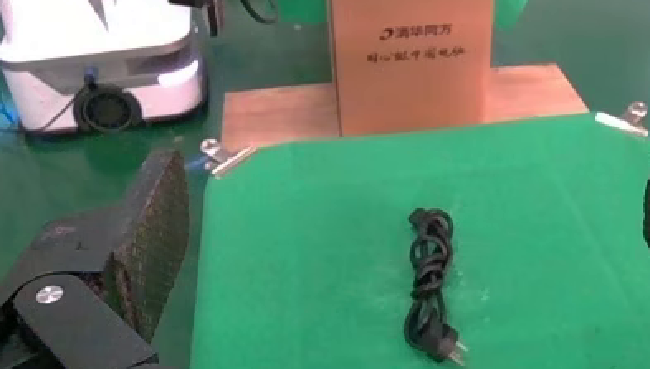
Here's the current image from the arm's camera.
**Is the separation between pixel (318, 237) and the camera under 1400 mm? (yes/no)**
Yes

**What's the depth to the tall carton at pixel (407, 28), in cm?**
About 127.0 cm

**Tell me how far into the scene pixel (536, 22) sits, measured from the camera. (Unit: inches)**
About 102.7 in

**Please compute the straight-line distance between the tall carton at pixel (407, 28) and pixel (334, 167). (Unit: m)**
About 0.416 m

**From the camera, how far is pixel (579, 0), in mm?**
About 2727 mm

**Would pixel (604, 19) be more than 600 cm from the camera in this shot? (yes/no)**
No

